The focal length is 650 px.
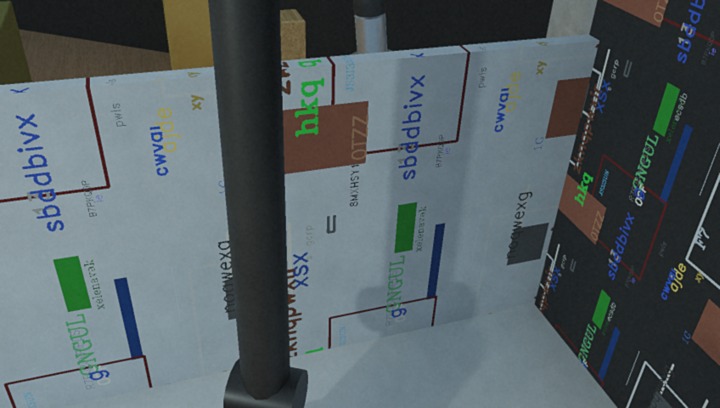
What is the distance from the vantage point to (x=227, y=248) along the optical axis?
2.273 ft

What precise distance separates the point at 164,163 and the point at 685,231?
1.648ft

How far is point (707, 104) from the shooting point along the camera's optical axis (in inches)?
22.71

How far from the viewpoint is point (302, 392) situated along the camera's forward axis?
1.981ft

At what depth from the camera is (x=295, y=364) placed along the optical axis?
2.637ft

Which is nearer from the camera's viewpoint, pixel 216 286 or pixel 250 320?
pixel 250 320

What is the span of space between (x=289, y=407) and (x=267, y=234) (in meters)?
0.18

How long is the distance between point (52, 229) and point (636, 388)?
2.092 ft

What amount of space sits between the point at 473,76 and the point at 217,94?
33.0 centimetres

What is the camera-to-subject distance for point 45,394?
72.1 centimetres

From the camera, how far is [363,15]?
34.57 inches

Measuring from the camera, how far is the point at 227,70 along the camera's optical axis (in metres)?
0.41

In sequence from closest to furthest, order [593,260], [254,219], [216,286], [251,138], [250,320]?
[251,138], [254,219], [250,320], [216,286], [593,260]

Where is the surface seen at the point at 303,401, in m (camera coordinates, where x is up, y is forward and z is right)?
(-0.186, 0.614, -0.053)

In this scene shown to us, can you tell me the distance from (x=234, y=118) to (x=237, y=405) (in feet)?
0.92

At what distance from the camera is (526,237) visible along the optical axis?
832 mm

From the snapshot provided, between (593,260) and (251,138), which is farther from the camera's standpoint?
(593,260)

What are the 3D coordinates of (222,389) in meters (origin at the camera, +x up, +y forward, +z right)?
(-0.219, 0.767, -0.163)

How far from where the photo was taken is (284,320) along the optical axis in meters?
0.54

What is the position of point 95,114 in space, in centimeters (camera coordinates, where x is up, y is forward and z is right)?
(7.9, 57.0, -23.2)

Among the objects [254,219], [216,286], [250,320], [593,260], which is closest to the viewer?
[254,219]

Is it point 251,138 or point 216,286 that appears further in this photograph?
point 216,286
